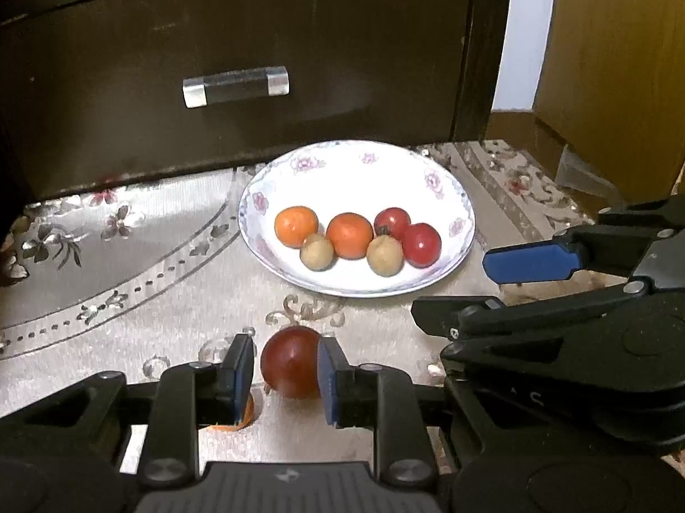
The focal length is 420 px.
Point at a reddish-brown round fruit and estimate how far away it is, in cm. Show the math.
Location: (290, 351)
Edges: (289, 397), (290, 326)
Span in pixels = √((290 − 289)² + (397 − 326)²) = 71 px
Real span ≈ 4.0 cm
Depth = focal length × real span / span in pixels = 420 × 4.0 / 71 = 23.7 cm
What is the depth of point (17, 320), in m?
0.280
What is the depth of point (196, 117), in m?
0.362
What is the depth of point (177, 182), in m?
0.391
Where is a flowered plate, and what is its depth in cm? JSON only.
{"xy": [331, 177], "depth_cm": 37.1}
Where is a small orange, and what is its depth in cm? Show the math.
Location: (293, 222)
Edges: (279, 239), (310, 210)
Span in pixels = √((310 − 279)² + (239 − 210)²) = 42 px
Real span ≈ 3.2 cm
Depth = focal length × real span / span in pixels = 420 × 3.2 / 42 = 32.0 cm
